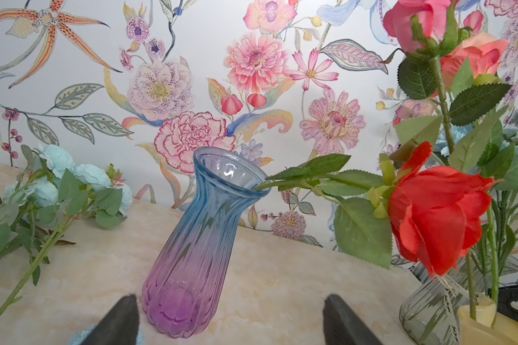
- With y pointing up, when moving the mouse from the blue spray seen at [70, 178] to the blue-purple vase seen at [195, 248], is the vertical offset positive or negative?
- Negative
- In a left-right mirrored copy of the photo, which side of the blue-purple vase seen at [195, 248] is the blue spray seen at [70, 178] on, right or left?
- Right
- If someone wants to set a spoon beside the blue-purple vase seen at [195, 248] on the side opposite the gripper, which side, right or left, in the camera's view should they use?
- Left
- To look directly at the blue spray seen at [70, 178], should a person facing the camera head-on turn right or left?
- Right
